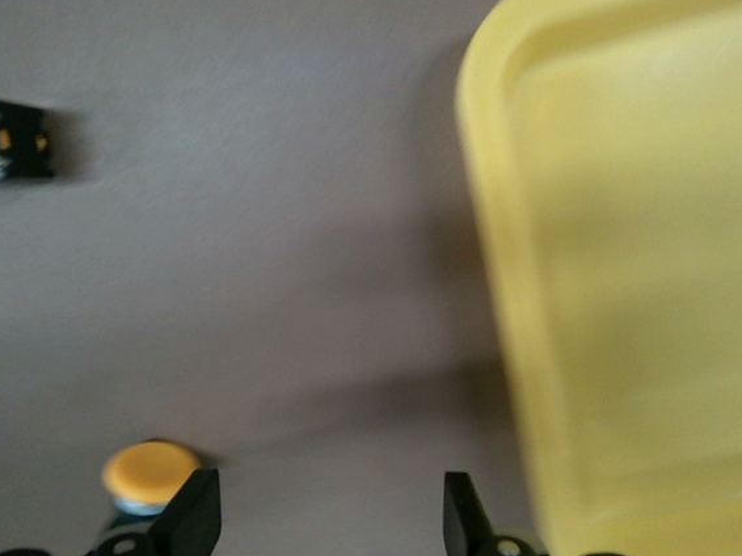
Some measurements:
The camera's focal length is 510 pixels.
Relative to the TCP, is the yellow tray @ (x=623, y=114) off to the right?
yes
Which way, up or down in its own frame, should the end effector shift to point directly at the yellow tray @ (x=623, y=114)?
It's up.
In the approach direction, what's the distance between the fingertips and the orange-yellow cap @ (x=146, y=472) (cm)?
Looks like 6.3 centimetres.
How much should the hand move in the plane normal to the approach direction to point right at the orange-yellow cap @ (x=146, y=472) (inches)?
Shift 3.5 inches left and 0.8 inches down.
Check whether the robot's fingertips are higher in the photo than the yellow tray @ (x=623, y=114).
No.
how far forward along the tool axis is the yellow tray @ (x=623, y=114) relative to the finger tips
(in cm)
5.5 centimetres ahead.
